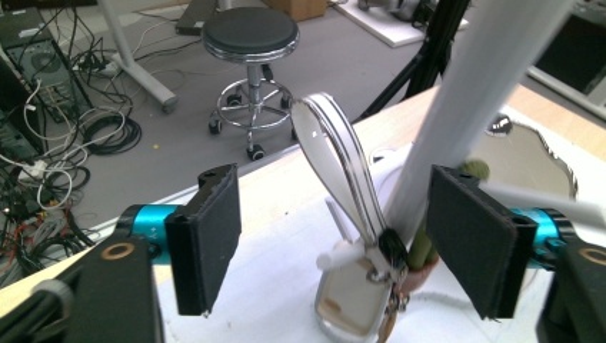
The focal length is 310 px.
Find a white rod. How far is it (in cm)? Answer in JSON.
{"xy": [513, 25], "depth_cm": 7.5}
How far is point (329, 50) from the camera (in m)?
1.843
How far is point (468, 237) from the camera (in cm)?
7.8
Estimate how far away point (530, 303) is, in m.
0.280
